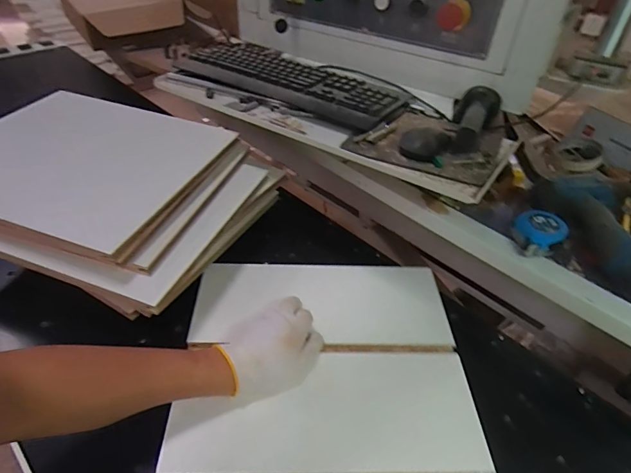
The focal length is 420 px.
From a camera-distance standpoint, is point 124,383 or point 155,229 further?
point 155,229

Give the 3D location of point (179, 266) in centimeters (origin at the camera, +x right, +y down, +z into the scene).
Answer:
(-18.0, 4.0, 55.5)

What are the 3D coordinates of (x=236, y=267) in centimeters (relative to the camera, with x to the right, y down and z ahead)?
(-13.7, 5.3, 72.5)

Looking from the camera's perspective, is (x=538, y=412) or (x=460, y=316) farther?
(x=460, y=316)

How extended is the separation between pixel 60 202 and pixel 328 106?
92.9cm

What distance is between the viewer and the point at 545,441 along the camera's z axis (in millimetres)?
548

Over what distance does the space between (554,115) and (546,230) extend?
53.4cm

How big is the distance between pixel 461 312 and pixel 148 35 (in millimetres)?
1066

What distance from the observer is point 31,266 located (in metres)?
0.573

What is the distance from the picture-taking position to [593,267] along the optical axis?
0.582m

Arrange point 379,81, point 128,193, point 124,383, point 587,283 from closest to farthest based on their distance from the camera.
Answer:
point 124,383 < point 587,283 < point 379,81 < point 128,193

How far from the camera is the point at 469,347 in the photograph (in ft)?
2.079

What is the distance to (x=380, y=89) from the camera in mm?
739

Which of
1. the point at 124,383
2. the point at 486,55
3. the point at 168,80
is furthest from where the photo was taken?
the point at 168,80

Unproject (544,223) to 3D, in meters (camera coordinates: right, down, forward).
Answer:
(0.331, -0.019, 0.603)

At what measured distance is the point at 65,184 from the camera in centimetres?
116.1

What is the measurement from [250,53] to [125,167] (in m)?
0.415

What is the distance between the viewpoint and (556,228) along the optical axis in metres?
0.597

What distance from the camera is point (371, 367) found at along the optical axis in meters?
0.595

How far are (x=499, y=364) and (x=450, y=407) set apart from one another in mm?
115

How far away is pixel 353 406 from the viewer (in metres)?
0.561

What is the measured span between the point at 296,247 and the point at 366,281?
0.529 feet

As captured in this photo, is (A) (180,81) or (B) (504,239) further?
(A) (180,81)
